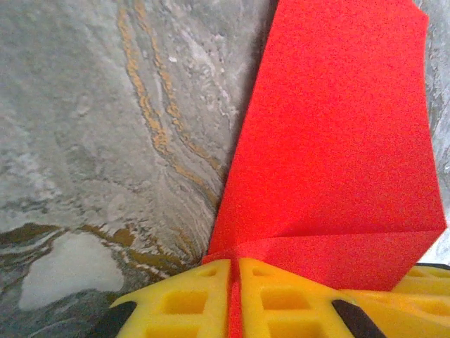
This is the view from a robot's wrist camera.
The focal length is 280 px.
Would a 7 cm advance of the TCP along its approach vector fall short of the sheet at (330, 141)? no
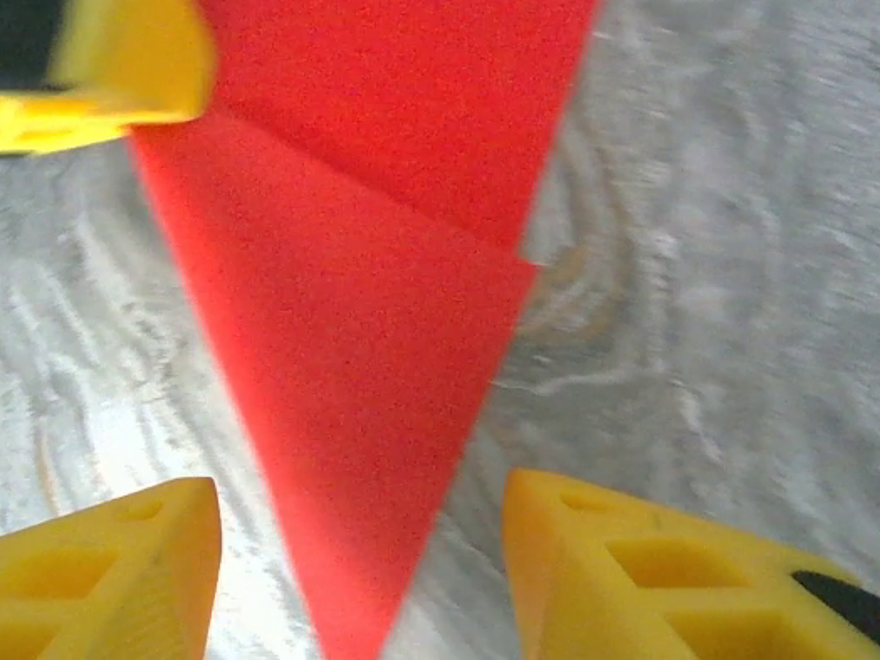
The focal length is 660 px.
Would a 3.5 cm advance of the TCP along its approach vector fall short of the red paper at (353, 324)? yes
